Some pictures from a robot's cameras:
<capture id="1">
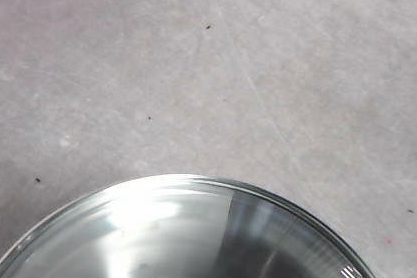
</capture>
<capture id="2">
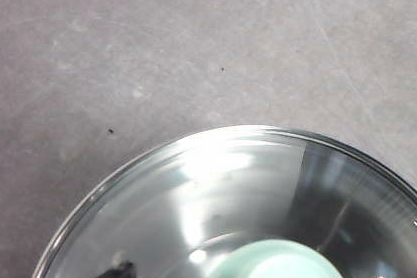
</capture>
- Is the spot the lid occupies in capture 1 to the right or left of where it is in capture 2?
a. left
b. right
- a
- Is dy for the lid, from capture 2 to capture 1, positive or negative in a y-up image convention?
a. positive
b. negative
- b
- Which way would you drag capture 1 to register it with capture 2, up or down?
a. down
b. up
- b
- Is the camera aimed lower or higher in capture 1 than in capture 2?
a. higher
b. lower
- a
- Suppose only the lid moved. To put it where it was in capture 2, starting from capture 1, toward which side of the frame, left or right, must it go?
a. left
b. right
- b
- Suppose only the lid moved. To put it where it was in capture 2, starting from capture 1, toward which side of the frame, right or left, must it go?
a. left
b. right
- b
